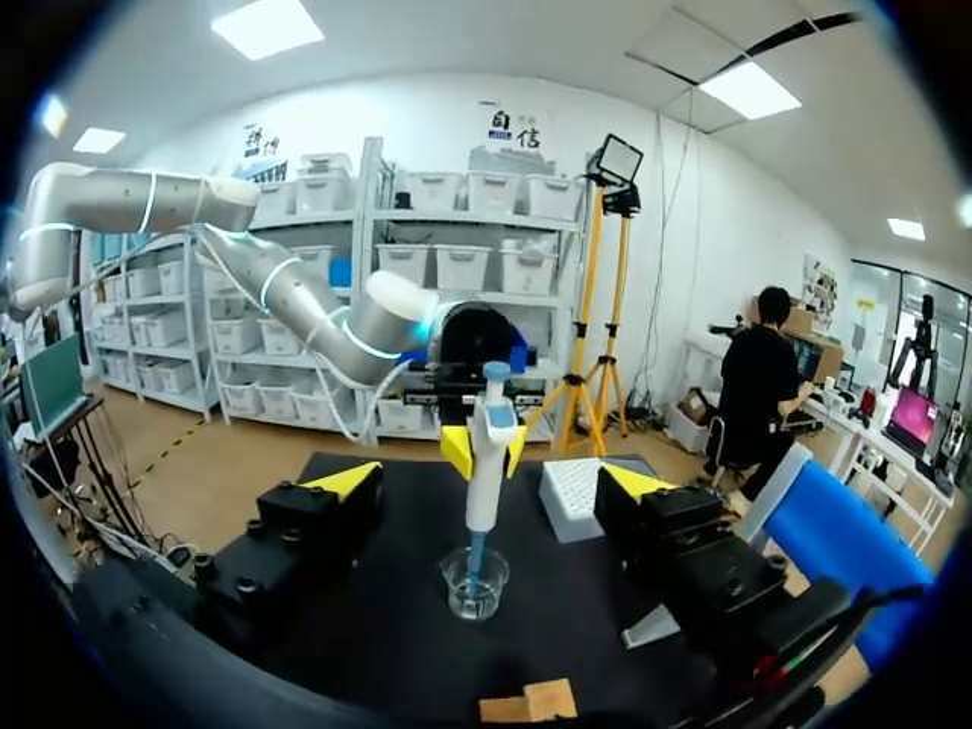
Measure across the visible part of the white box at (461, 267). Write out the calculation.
True span ~ 24.2 cm
Endpoints: (438, 266), (485, 269)
Span in the image = sqrt((485 - 438)**2 + (269 - 266)**2) = 47 px
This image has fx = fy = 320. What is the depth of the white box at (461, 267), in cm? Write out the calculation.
Distance from the camera = focal length * true span / span in the image = 320 * 24.2 / 47 = 164.8 cm
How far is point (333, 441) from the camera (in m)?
1.799
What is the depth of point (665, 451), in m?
1.995
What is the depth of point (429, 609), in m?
0.284
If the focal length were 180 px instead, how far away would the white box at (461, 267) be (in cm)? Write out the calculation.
Distance from the camera = focal length * true span / span in the image = 180 * 24.2 / 47 = 92.7 cm
